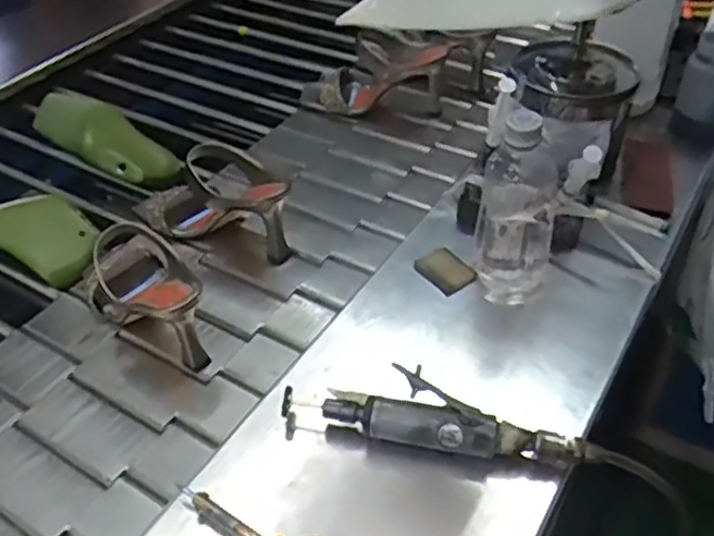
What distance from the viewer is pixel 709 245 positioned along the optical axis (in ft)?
3.108

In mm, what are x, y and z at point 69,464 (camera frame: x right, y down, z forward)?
(-254, 174, 622)

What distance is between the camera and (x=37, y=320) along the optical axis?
0.774m

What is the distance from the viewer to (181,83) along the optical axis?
125.5 centimetres

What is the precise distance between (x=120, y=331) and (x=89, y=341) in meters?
0.032

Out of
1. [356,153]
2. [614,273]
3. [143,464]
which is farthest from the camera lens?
[356,153]

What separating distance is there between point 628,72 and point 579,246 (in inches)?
9.09

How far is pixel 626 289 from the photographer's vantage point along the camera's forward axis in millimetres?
699

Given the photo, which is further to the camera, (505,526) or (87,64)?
(87,64)

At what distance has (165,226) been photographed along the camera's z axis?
2.732ft

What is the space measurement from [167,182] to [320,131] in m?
0.242

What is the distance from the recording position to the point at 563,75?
0.814 metres

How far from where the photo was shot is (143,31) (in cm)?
138.2

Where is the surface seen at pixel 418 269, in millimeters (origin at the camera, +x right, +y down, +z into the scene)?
(63, 2, 725)

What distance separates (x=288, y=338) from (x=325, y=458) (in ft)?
0.610

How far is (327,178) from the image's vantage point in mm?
998

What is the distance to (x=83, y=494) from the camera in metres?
0.599

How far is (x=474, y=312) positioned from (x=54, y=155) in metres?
0.738

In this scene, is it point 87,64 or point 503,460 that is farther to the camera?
point 87,64

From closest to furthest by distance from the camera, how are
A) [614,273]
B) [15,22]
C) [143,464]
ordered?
1. [143,464]
2. [614,273]
3. [15,22]

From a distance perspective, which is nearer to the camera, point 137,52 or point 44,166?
point 44,166

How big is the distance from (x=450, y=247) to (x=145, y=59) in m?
0.836

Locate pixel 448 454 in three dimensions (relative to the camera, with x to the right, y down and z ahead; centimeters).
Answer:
(7.2, 14.6, 55.1)
